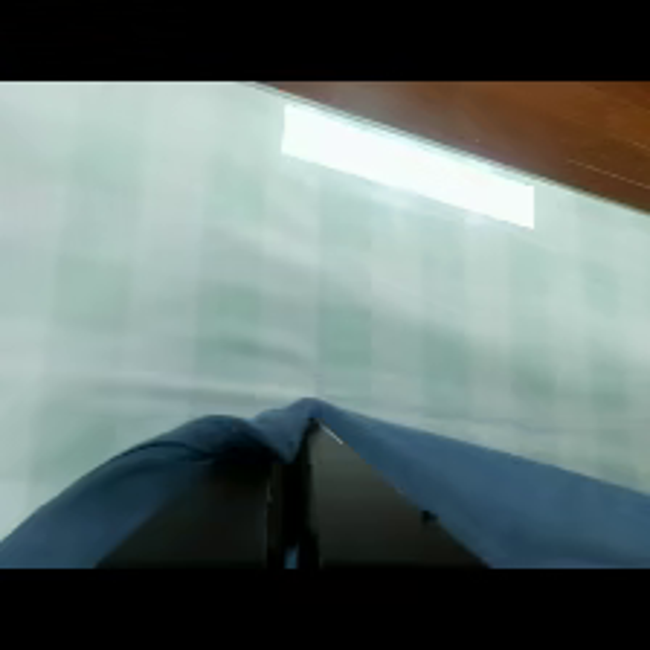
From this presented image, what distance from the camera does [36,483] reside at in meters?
0.343

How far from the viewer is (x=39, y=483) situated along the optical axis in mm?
344

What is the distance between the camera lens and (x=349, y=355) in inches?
17.41

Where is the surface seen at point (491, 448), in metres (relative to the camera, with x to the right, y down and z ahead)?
(0.127, 0.075, 0.468)

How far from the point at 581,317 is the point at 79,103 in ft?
1.294

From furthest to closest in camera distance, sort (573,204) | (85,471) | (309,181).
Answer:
(573,204), (309,181), (85,471)

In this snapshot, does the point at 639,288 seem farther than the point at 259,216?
Yes

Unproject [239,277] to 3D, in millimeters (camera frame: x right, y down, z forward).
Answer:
(-38, -36, 421)

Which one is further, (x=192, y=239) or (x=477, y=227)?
(x=477, y=227)

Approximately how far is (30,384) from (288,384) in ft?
0.476

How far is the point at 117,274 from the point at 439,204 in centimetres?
24.3

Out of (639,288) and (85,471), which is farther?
(639,288)

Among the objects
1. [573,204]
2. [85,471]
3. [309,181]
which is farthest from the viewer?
[573,204]

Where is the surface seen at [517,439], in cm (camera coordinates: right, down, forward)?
(14.9, 7.1, 48.3)

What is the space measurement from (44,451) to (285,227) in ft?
0.649

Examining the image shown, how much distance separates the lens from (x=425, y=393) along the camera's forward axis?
18.15 inches

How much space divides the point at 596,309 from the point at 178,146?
1.144ft

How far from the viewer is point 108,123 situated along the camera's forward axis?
40.7cm

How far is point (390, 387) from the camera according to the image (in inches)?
17.72

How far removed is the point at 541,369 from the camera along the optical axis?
1.682 feet

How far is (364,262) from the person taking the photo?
464mm

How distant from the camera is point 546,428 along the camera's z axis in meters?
0.500
